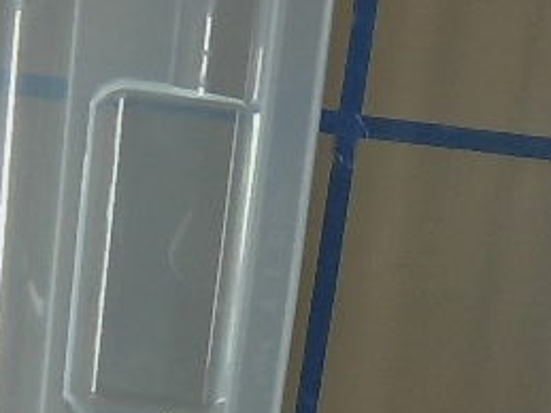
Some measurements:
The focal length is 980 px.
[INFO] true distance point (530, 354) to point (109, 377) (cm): 19.4
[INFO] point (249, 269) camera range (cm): 44.4
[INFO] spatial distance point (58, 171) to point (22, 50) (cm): 5.4
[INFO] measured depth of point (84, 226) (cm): 43.6
